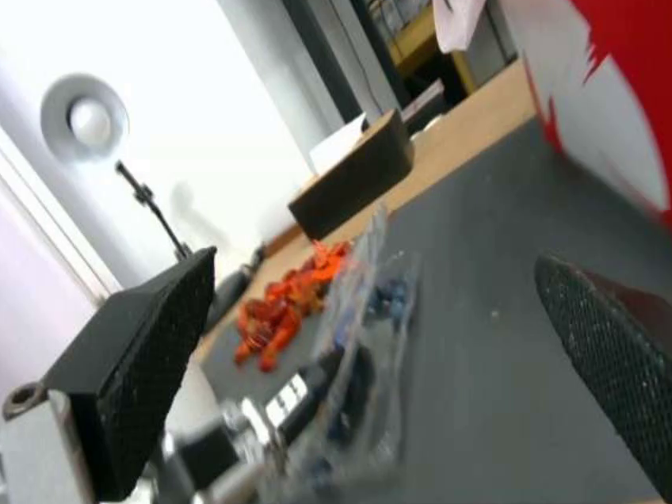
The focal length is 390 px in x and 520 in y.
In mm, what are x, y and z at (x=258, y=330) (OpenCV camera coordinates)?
(-114, 88, 569)

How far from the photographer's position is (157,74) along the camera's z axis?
0.875 m

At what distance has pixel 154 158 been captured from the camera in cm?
98.0

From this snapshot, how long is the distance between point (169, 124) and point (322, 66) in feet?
1.249

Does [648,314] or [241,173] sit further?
[241,173]

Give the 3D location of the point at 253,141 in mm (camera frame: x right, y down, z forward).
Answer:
(-183, -182, 848)

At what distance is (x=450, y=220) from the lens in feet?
1.476

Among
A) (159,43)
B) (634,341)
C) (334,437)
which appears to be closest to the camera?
(634,341)

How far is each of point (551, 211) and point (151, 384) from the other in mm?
349

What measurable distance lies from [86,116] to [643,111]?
0.727m

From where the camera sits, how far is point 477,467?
0.232 meters

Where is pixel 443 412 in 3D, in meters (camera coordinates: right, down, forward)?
(0.077, 0.087, 0.276)

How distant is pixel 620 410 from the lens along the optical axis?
8.5 cm

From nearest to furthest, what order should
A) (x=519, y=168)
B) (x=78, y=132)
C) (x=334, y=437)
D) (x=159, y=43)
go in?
(x=334, y=437) < (x=519, y=168) < (x=78, y=132) < (x=159, y=43)

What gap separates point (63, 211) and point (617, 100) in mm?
1147

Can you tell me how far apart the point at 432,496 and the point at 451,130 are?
0.530 m

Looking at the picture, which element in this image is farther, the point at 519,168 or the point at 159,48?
the point at 159,48

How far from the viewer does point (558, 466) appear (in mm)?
201

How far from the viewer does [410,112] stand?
4.322 ft

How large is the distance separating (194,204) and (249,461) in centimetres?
88.5

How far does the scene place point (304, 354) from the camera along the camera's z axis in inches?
18.94

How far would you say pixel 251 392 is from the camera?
50.4cm

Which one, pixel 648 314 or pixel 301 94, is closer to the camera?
pixel 648 314
